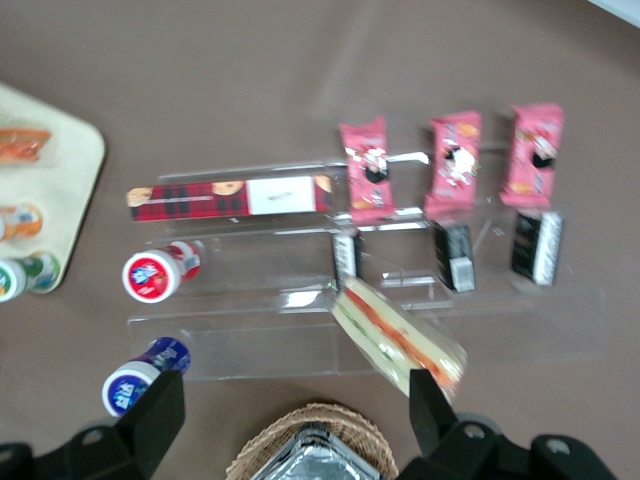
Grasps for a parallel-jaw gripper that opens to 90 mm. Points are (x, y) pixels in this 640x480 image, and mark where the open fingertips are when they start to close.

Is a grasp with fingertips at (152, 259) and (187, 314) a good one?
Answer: No

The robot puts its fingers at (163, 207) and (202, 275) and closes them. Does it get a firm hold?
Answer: No

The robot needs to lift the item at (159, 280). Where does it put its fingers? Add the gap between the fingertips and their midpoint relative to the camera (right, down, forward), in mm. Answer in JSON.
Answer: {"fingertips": [[144, 242], [177, 302]], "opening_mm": 77, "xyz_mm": [-182, 36, 430]}

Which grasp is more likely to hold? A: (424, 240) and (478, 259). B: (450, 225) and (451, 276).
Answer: A

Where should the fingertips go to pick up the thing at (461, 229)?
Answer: [[428, 256], [474, 249]]

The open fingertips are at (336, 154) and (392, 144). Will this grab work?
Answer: Yes

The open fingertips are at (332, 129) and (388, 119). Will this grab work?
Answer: No

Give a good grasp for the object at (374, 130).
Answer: [[341, 167], [390, 156]]

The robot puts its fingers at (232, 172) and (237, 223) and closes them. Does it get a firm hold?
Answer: Yes

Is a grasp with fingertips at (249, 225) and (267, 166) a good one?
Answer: Yes

